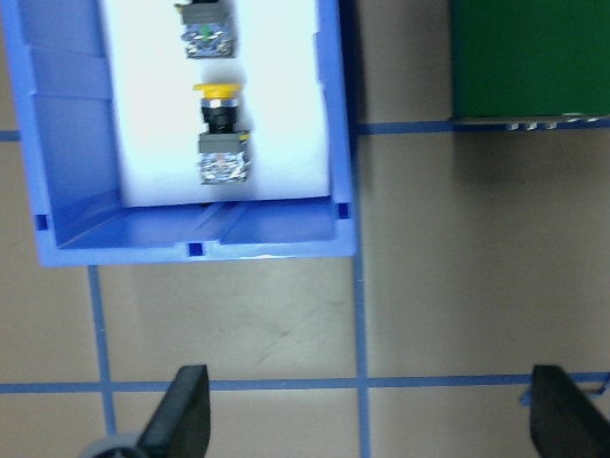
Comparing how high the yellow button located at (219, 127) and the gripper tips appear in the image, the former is higher.
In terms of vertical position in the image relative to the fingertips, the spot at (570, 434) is further down.
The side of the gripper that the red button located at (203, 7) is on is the left.
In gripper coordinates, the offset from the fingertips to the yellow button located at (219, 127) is 10.2 cm left, 7.4 cm up and 25.5 cm forward.
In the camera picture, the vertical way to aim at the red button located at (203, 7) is up.
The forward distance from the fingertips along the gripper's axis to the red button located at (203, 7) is 24.4 cm.
